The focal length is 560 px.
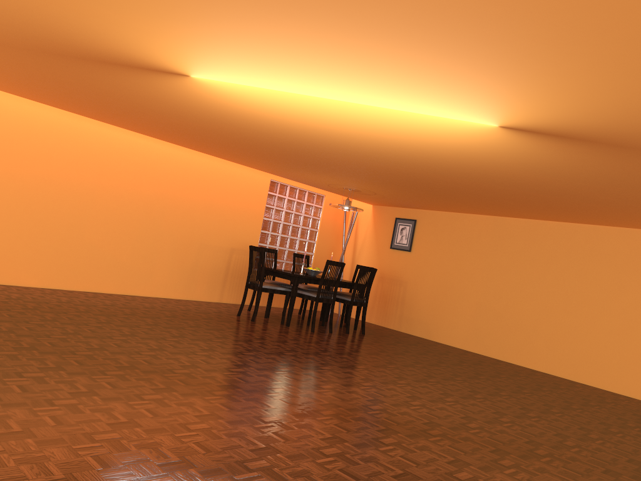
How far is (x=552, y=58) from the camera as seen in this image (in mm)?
2056

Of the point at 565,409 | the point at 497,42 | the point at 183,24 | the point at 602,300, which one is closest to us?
the point at 497,42

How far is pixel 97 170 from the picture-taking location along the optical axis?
19.1 ft

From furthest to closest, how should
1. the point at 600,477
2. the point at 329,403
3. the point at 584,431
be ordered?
the point at 584,431 > the point at 329,403 > the point at 600,477

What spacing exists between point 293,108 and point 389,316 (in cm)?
487

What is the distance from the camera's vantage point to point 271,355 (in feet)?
14.2

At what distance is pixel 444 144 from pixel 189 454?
2530mm

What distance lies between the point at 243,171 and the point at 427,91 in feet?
15.4

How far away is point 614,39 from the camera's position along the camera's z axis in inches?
71.9

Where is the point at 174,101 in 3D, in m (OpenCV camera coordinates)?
(-1.03, -0.98, 3.92)

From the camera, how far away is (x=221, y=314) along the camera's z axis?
6093 millimetres

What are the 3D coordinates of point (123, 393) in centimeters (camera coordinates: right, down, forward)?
(-96, 75, 272)

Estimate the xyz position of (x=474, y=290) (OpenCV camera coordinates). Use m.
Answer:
(1.94, 0.63, 6.98)

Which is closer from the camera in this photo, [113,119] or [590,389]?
[113,119]

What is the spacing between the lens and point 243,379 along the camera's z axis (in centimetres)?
341

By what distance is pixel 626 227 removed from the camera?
230 inches

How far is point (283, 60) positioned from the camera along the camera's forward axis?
2.63m

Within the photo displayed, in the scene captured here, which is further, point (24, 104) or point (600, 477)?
point (24, 104)

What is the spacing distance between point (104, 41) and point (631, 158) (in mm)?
2971

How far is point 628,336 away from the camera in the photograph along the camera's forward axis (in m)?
5.71

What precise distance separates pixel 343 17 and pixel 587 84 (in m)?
1.03

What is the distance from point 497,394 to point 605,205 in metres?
1.89

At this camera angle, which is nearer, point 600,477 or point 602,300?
point 600,477
